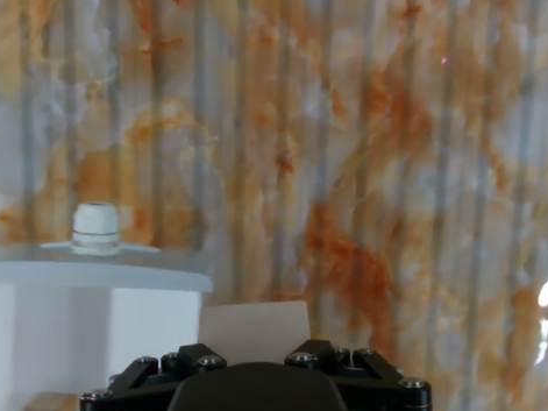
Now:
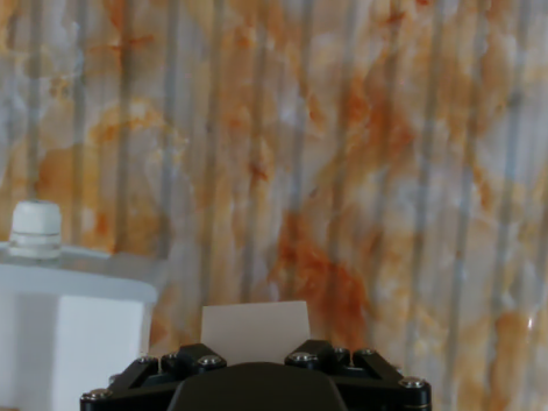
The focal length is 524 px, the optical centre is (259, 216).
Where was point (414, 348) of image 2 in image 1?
[436, 325]
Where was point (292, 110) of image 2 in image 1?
[315, 103]
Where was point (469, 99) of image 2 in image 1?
[483, 87]
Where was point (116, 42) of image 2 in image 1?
[147, 46]
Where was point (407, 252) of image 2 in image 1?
[428, 234]
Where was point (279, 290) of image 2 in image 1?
[308, 276]
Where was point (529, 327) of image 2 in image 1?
[544, 301]
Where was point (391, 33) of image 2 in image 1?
[408, 26]
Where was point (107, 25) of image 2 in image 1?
[137, 29]
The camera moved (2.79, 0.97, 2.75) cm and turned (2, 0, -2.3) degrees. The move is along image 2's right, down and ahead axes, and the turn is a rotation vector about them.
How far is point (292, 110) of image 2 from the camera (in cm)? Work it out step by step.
Match in image 1: (315, 103)
Lens distortion: small
Corrected for the turn = (315, 103) rotated by (-2, 0, 2.3) degrees = (319, 124)
Shift in x = 319 - 292 = 27 px
Pixels from centre = 319 - 259 = 60 px
Depth = (focal length * move right - pixels from centre * move ahead) / shift = (524 * 2.79 - 60 * 2.75) / 27 = (1461.96 - 165) / 27 = 1296.96 / 27 = 48.0 cm
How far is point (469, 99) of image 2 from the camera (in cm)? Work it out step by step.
Match in image 1: (483, 87)
Lens distortion: small
Corrected for the turn = (483, 87) rotated by (-2, 0, 2.3) degrees = (486, 115)
Shift in x = 486 - 469 = 17 px
Pixels from centre = 486 - 259 = 227 px
Depth = (focal length * move right - pixels from centre * move ahead) / shift = (524 * 2.79 - 227 * 2.75) / 17 = (1461.96 - 624.25) / 17 = 837.71 / 17 = 49.3 cm
